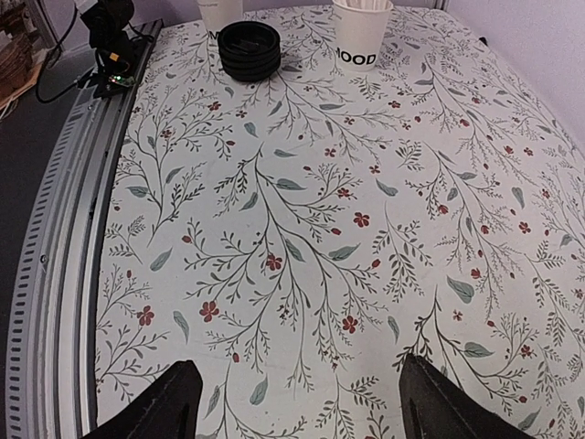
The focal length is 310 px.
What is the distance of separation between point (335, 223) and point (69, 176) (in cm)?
35.7

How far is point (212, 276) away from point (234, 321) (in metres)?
0.048

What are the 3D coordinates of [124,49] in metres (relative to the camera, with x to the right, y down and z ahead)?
(-0.301, -0.297, 0.442)

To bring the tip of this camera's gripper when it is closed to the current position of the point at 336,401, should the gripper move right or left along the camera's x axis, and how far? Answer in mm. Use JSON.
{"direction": "right", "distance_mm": 33}

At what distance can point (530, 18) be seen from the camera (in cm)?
39.8

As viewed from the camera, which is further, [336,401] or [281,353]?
[281,353]

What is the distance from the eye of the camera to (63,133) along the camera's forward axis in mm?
399

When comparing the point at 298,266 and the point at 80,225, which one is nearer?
the point at 298,266

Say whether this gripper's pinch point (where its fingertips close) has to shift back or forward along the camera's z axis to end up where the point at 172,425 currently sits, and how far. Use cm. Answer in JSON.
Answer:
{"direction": "back", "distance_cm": 2.0}

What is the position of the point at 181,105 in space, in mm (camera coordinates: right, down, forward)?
(-162, -161, 410)

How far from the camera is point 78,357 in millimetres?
232

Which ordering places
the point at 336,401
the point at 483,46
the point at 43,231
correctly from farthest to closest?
the point at 483,46 → the point at 43,231 → the point at 336,401

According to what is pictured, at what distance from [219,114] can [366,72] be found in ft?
0.769

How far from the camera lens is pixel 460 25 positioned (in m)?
0.572

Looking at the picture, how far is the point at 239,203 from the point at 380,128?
0.656 feet

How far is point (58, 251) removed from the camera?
0.290 metres

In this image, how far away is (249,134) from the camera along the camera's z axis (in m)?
0.370

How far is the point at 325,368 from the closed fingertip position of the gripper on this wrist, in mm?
159

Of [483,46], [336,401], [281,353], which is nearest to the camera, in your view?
[336,401]

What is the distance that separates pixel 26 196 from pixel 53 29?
523mm

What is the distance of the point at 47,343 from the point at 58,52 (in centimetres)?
73.7

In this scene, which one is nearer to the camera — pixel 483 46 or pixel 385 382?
pixel 385 382

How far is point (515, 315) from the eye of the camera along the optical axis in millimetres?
243

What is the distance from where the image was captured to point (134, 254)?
0.289 metres

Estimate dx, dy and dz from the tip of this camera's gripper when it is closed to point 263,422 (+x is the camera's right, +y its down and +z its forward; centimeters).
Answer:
(-2.6, 11.0, 11.7)

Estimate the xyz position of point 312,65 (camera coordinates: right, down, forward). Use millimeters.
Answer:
(28, -239, 451)

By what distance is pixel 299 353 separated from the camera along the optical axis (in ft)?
0.788
